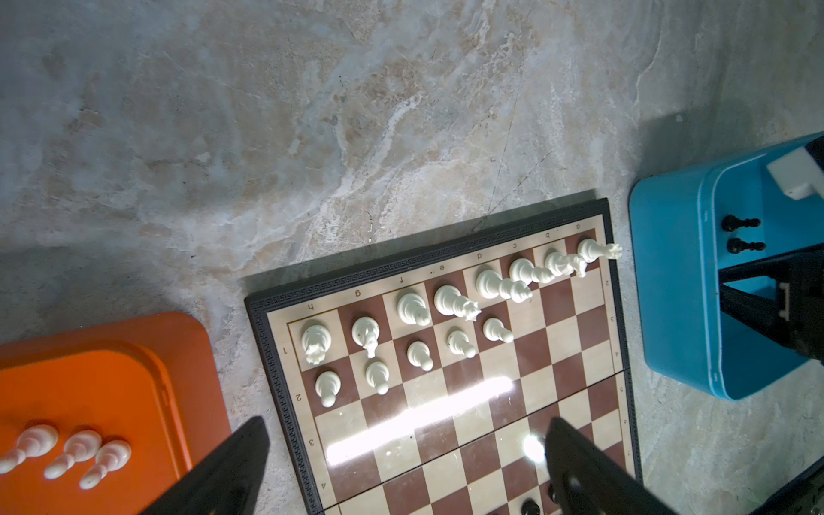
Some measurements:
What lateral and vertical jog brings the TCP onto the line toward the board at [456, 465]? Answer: right 4.0 cm, down 14.2 cm
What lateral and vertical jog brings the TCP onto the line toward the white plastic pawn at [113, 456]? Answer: left 16.9 cm, down 8.0 cm
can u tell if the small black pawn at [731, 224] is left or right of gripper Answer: right
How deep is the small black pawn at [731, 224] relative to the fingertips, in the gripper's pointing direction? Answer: 21.7 cm
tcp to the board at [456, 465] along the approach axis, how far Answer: 7.3 cm
